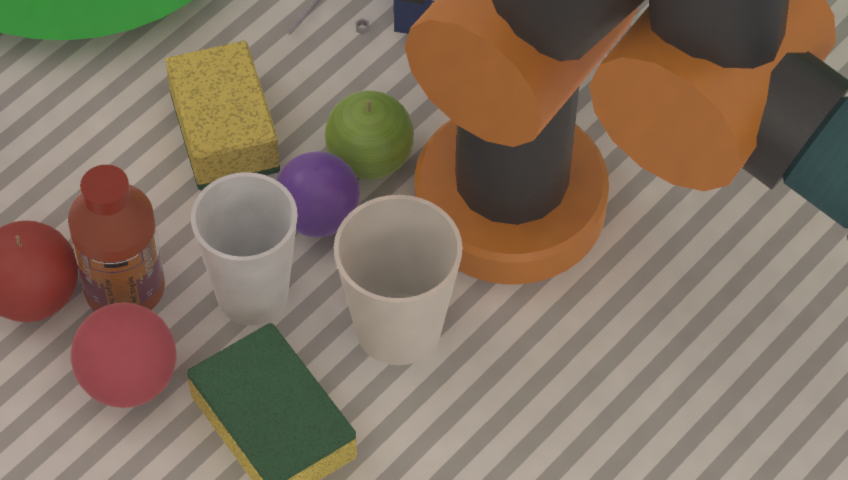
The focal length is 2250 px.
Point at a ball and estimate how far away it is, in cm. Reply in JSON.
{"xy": [320, 191], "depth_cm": 147.4}
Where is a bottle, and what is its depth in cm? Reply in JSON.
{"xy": [115, 241], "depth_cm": 141.0}
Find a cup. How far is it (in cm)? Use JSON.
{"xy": [398, 266], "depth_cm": 146.9}
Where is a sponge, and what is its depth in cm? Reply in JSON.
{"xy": [222, 113], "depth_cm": 152.5}
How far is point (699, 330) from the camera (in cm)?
148.0
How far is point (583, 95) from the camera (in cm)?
158.6
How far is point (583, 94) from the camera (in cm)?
158.6
